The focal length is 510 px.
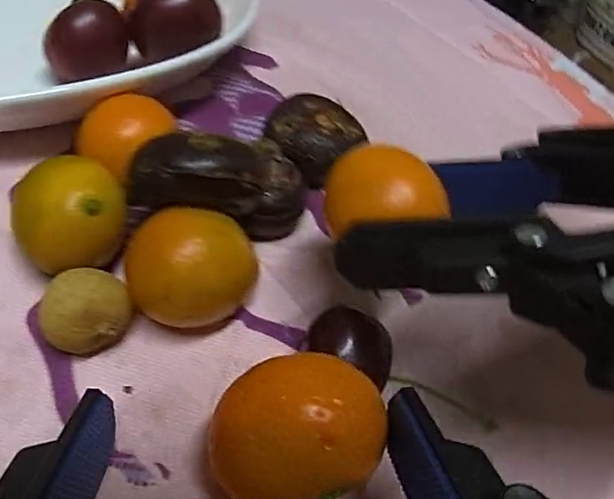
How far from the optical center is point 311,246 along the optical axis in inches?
7.42

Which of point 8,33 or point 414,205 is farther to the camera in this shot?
point 8,33

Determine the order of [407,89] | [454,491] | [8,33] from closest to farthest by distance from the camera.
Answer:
[454,491] < [8,33] < [407,89]

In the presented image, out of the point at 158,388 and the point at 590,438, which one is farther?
the point at 590,438

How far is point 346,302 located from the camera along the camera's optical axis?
176mm

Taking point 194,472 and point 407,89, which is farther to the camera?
point 407,89

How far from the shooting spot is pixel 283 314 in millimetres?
166

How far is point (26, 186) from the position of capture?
132 mm

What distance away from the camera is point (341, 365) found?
0.11m

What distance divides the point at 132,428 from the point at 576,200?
15.1 centimetres

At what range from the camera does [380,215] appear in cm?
12.9

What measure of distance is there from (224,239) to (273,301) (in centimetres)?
3.8

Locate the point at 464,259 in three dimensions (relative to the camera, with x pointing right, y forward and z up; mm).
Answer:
(35, 109, -2)

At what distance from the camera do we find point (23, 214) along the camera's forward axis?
13.0cm

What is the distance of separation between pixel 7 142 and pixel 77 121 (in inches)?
1.24

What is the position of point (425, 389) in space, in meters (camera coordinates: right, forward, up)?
(0.039, 0.159, -0.045)

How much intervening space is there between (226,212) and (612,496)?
0.17 m

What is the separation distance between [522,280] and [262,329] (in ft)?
0.28

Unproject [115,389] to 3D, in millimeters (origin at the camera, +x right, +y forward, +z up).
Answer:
(-53, 133, -40)

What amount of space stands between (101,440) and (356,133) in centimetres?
15.4

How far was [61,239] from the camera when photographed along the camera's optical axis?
0.13 m

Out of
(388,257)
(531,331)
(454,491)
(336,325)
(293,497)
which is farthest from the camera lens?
(531,331)

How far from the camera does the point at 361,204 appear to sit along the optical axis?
0.427 feet
